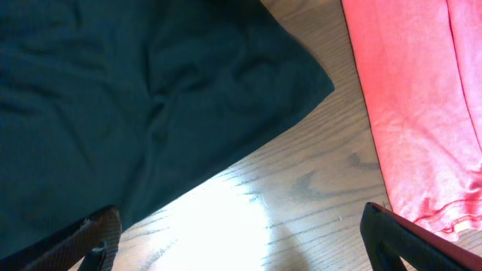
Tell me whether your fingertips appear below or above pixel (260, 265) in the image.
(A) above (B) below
A
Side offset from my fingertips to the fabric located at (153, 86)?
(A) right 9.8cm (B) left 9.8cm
B
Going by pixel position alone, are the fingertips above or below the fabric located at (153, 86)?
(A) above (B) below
B
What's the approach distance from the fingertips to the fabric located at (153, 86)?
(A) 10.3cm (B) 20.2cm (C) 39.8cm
B
